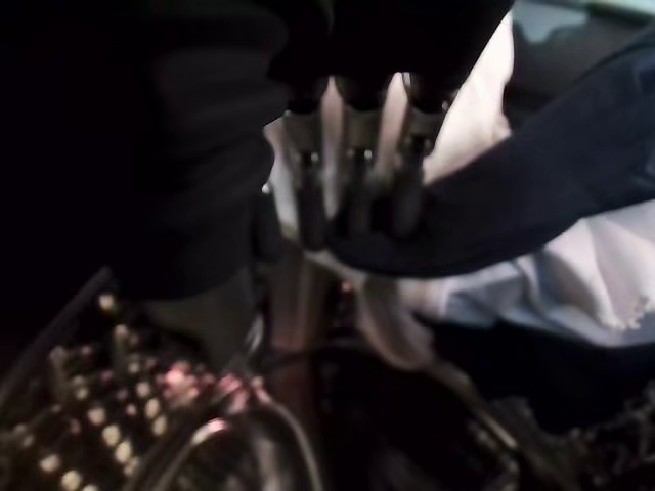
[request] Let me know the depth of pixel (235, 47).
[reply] 0.063 meters
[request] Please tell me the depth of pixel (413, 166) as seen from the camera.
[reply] 0.106 meters
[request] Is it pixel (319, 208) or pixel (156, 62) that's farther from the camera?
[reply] pixel (319, 208)
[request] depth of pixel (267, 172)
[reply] 0.099 meters
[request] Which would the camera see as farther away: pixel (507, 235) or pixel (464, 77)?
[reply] pixel (507, 235)
